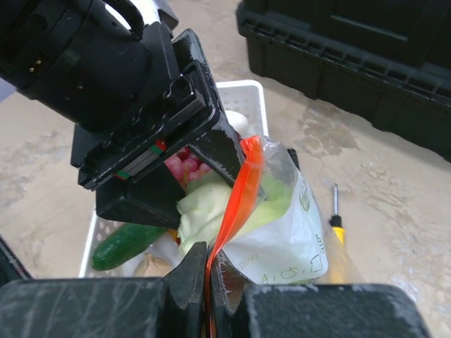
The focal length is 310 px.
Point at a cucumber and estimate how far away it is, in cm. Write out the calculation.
Location: (132, 237)
Opposite edges: (115, 231), (136, 255)
Size in pixels = sqrt((136 - 115)^2 + (255 - 231)^2) = 32 px
True size: about 3.6 cm
Distance = focal length * true size / size in pixels = 310 * 3.6 / 32 = 34.9 cm
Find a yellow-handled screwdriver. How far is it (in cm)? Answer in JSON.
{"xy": [336, 202], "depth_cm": 40.8}
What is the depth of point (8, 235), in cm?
45.5
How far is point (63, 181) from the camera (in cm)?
49.5
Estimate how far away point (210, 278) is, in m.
0.094
